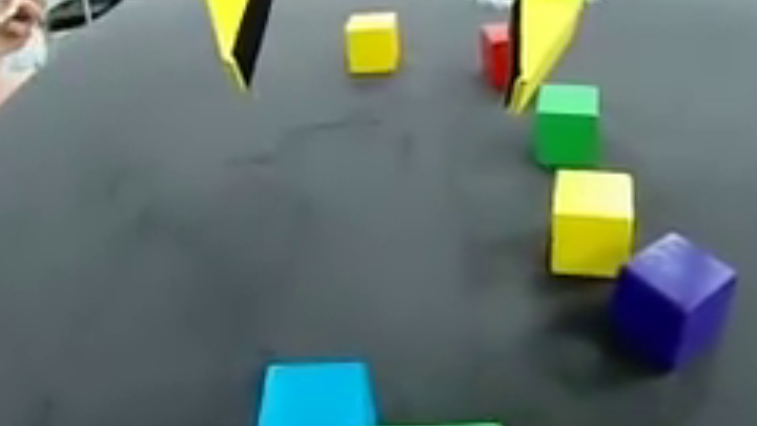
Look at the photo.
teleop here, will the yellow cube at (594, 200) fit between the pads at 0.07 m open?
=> yes
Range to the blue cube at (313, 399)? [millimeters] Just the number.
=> 183
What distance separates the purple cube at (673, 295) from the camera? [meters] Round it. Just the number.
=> 0.20
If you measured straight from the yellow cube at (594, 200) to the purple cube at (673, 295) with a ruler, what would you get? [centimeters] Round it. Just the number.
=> 6
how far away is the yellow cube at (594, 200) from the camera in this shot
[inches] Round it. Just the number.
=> 10
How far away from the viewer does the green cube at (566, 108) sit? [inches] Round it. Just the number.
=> 12
